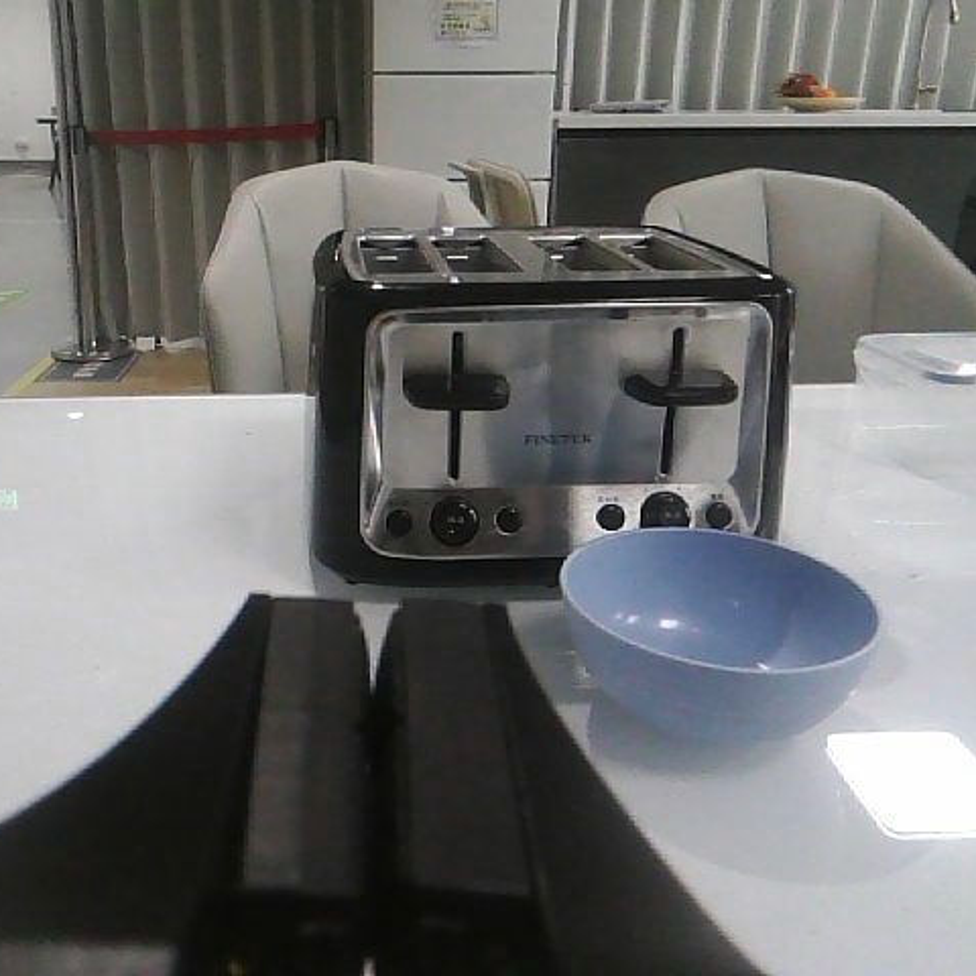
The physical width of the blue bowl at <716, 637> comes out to 12 centimetres.
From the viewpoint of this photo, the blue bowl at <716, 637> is 49 centimetres away.
